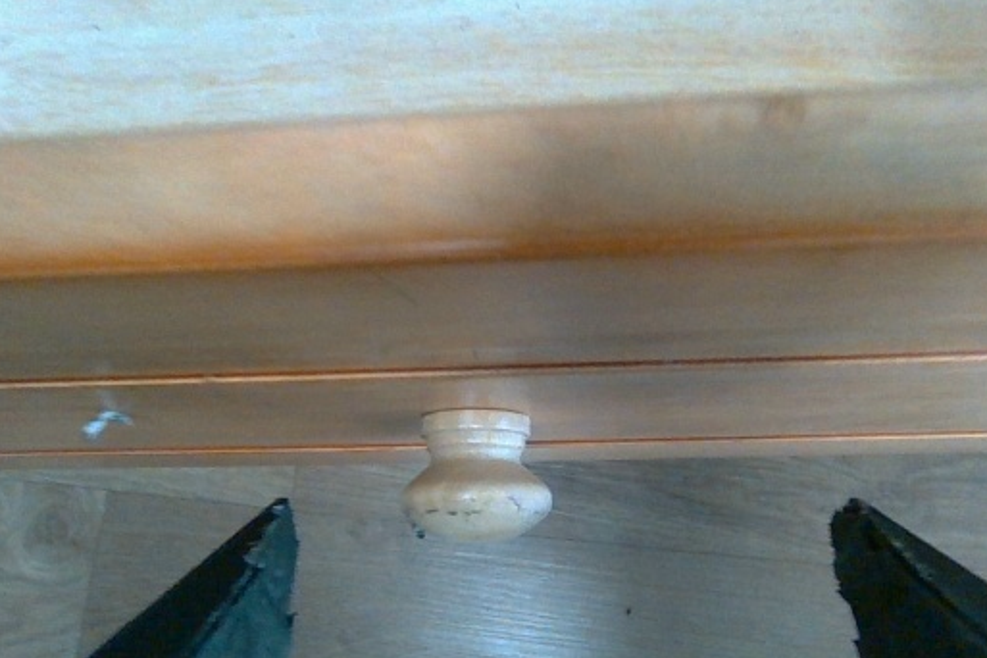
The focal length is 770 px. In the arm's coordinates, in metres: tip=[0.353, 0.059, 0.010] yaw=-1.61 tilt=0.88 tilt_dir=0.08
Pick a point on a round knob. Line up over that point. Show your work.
Round knob: pixel (474, 478)
Where the gripper would land: (556, 534)
Offset right in the picture ~ -0.012 m
Offset up in the picture ~ 0.008 m
Picture right, in the arm's axes = (cos(yaw), sin(yaw)) = (cos(-1.61), sin(-1.61)) = (-0.039, -0.999)
Picture up, in the arm's axes = (-sin(yaw), cos(yaw)) = (0.999, -0.039)
Move = offset right * picture right + offset up * picture up = -0.012 * (-0.039, -0.999) + 0.008 * (0.999, -0.039) = (0.008, 0.012) m
Target = tip + move = (0.353, 0.059) + (0.008, 0.012) = (0.361, 0.071) m
Distance to move = sqrt(0.008**2 + 0.012**2) = 0.014 m
Lined up before moving (within 0.02 m)? 0.014 < 0.02, so yes
